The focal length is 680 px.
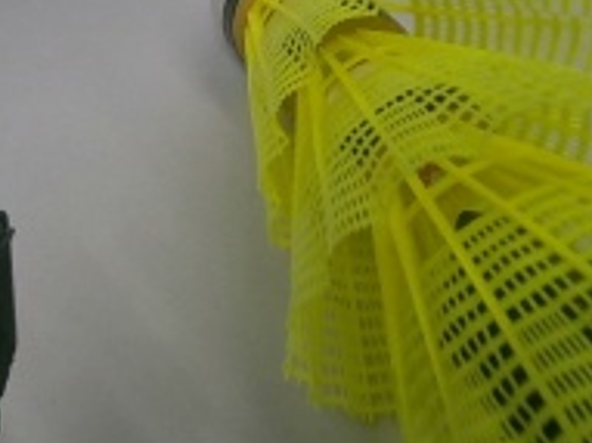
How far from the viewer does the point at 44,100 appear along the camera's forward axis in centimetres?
15.5

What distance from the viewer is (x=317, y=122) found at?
105 mm

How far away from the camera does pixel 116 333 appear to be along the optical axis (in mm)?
123

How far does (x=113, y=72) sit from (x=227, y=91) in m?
0.029

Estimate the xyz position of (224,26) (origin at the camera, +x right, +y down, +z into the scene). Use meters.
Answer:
(-0.017, -0.046, 0.157)

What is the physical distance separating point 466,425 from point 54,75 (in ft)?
0.422

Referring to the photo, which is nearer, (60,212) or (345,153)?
(345,153)

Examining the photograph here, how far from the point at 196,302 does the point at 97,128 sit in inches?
2.01

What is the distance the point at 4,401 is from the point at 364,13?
88mm

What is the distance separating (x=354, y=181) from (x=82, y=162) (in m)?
0.073

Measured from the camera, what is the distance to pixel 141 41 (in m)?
0.169

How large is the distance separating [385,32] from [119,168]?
0.225 ft

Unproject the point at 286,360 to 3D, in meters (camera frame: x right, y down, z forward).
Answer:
(-0.002, 0.024, 0.120)

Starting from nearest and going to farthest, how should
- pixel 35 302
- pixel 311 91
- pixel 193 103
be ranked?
1. pixel 311 91
2. pixel 35 302
3. pixel 193 103

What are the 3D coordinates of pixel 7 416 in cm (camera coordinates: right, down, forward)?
(-5.0, 3.4, 11.2)

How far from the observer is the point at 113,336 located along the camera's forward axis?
0.122 m

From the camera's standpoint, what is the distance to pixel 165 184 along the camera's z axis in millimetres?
143

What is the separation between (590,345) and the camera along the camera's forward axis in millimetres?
70

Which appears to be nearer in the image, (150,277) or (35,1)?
(150,277)

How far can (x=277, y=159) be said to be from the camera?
11.4 cm

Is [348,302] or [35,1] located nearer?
[348,302]

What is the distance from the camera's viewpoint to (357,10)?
0.328ft

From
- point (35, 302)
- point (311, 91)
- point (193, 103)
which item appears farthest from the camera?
point (193, 103)
